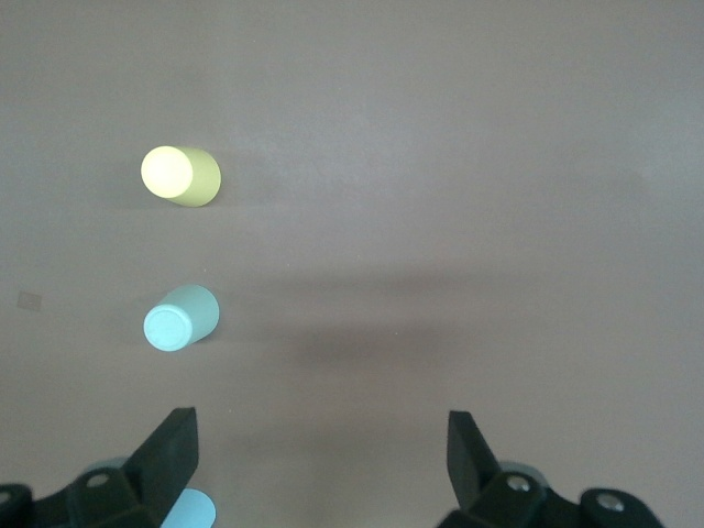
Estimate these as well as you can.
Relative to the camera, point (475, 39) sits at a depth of 53.9 cm.
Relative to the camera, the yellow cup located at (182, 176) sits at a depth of 47.0 cm.
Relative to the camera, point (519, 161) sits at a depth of 56.0 cm.
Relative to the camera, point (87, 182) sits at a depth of 54.5 cm.
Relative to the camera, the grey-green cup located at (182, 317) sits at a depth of 48.7 cm.
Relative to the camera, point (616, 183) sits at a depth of 56.9 cm.
